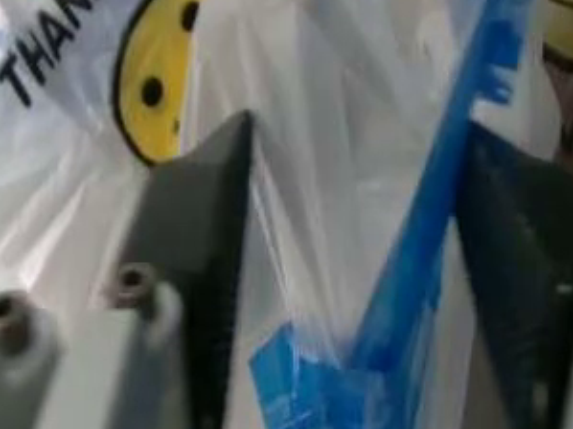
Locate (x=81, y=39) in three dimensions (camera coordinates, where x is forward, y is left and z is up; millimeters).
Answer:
(410, 136, 87)

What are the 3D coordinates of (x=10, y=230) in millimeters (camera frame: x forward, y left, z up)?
(385, 169, -7)

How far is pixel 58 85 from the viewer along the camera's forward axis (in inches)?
15.62

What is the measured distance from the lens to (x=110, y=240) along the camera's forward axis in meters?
0.409

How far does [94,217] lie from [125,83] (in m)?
0.071

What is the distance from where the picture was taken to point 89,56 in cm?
41.0

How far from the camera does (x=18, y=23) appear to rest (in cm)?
39.0

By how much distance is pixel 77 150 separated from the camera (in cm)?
39.9

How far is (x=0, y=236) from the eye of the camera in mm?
384

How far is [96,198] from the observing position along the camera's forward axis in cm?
40.5

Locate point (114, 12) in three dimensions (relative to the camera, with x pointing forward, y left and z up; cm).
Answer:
(42.3, 11.8, 10.4)

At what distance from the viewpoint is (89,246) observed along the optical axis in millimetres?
404

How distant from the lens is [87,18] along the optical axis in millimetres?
415
